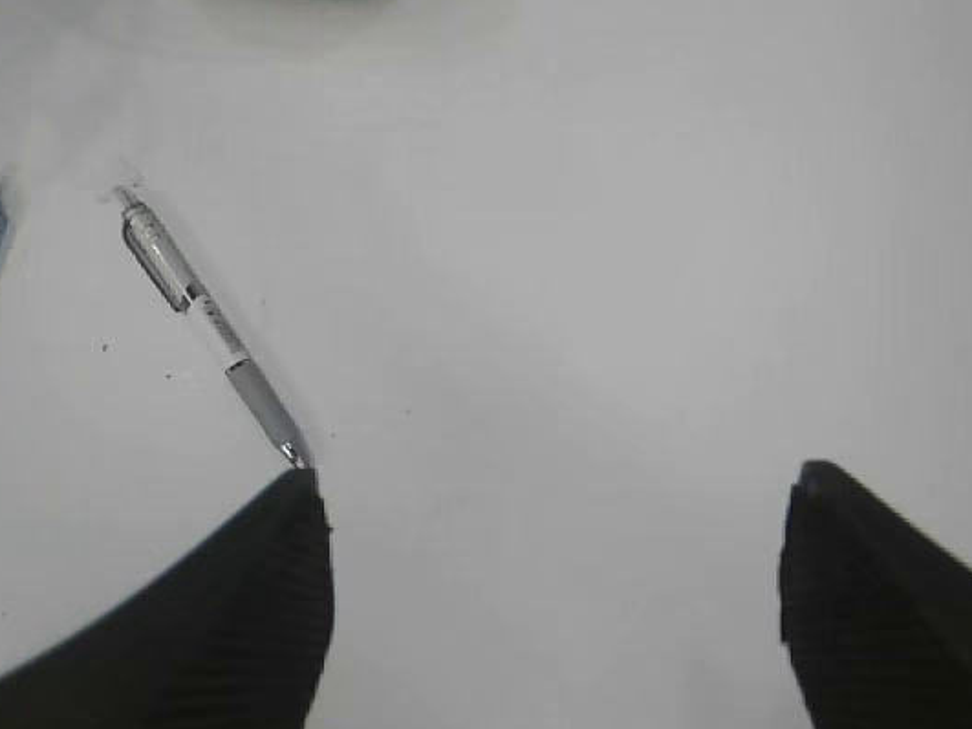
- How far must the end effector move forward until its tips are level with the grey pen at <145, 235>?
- Close to 10.7 in.
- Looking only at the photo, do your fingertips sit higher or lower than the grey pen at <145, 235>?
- The fingertips are lower in the photo.
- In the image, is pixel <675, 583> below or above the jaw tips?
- In the image, pixel <675, 583> is below the jaw tips.
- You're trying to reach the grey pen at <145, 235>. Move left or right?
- For the grey pen at <145, 235>, it's left.
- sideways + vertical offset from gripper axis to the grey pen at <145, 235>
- Move the gripper 6.7 in to the left and 2.4 in down.
